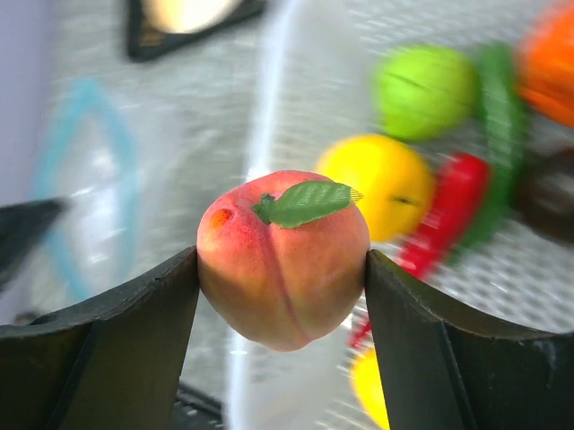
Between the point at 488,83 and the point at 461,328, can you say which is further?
the point at 488,83

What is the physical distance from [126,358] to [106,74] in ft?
2.046

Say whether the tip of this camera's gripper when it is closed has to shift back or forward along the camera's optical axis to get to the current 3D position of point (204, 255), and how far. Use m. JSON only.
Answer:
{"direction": "back", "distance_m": 0.020}

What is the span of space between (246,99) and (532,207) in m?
0.308

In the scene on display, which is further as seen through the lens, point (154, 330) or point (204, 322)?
point (204, 322)

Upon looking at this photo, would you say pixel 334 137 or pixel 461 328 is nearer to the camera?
pixel 461 328

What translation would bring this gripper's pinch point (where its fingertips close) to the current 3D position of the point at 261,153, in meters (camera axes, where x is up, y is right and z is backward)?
(0.061, -0.018, -0.103)

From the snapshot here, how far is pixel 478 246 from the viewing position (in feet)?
0.849

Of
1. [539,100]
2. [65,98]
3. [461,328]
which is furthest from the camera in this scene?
[65,98]

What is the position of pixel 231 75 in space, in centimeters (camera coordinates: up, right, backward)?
(16.5, -7.5, -42.2)

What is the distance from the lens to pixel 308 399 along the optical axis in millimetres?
300

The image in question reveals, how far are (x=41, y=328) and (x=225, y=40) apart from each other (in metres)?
0.438

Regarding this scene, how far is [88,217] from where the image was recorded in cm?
57.8

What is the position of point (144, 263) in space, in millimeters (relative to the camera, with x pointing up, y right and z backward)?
(-71, -207, -488)

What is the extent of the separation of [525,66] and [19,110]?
0.817m

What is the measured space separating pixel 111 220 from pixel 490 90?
0.521m

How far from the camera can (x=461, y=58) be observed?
0.230m

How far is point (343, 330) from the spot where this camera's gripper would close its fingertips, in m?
0.196

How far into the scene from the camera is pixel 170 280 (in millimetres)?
112

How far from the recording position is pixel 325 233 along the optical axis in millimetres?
126

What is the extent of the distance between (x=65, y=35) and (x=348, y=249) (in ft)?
2.621

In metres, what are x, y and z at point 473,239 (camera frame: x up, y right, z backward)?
(-0.019, 0.129, -0.253)

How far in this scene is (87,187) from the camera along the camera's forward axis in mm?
586

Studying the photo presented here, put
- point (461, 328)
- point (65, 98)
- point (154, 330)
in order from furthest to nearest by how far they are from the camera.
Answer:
1. point (65, 98)
2. point (154, 330)
3. point (461, 328)

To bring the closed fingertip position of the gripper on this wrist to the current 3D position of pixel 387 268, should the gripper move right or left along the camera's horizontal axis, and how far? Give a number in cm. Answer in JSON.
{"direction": "right", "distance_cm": 3.6}

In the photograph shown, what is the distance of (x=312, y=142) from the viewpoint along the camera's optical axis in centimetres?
27.6

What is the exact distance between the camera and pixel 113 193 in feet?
1.780
